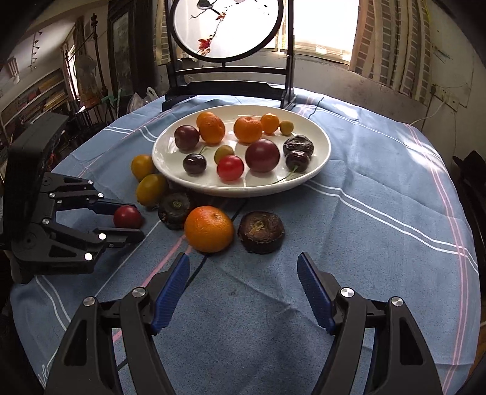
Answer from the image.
Operator: Depth estimate for the large orange at [208, 228], please.
Robot: ~14.9 centimeters
Operator: Which of the cherry tomato at [230, 167] and the white plate is at the greater distance from the camera?
Robot: the white plate
Operator: Would the large orange at [208, 228] go between two walls 7.6 centimeters apart? (yes/no)
Robot: yes
Operator: Planning a pinch grasp on the cherry tomato at [230, 167]: how wide is it?
Robot: ~3.1 centimeters
